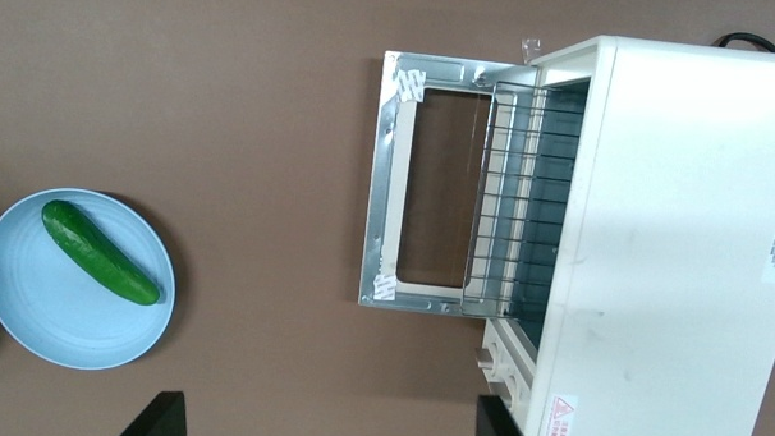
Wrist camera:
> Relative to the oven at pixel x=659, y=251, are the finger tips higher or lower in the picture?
lower
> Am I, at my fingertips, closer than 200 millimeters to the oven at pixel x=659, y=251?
no
